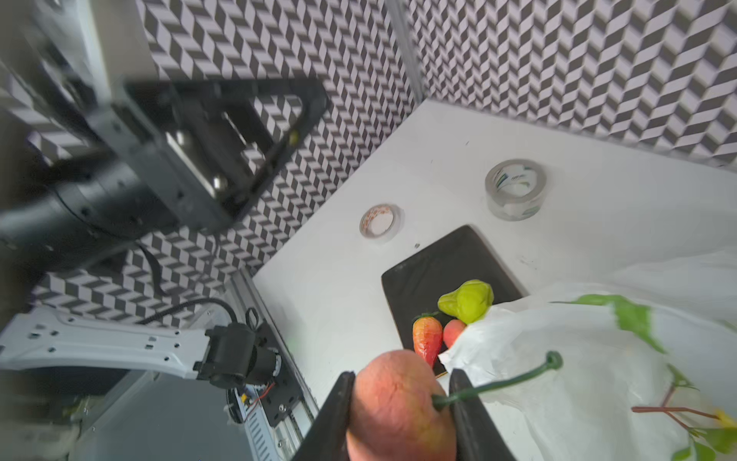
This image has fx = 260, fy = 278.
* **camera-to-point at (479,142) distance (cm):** 61.3
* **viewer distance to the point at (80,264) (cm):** 17.0
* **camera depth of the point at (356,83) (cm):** 69.9
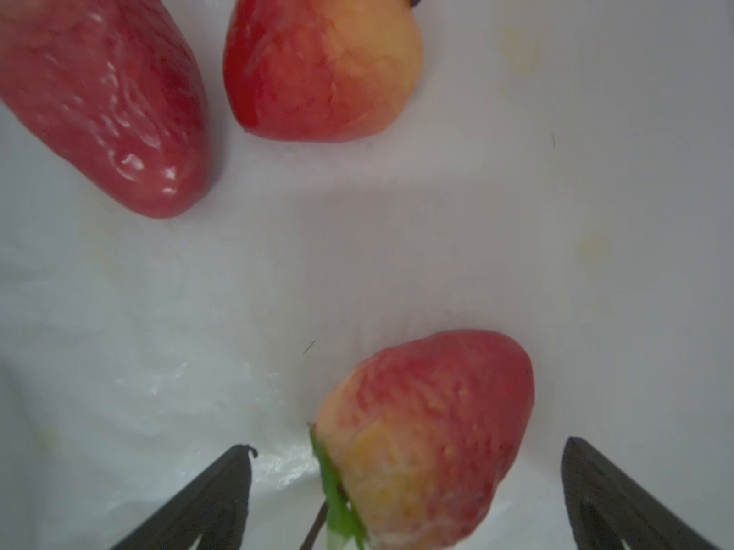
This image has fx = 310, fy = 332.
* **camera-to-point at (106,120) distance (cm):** 9.3
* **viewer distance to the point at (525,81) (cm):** 12.8
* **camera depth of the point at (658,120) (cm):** 12.5
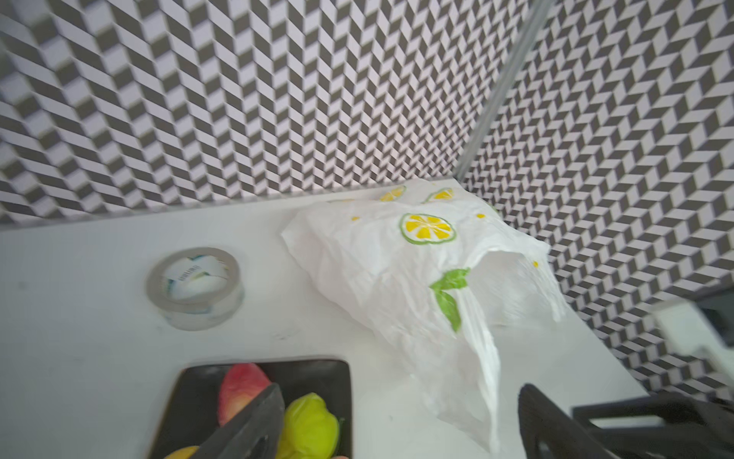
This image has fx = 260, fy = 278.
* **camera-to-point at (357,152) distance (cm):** 61.6
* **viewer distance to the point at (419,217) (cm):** 29.2
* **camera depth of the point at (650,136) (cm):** 46.8
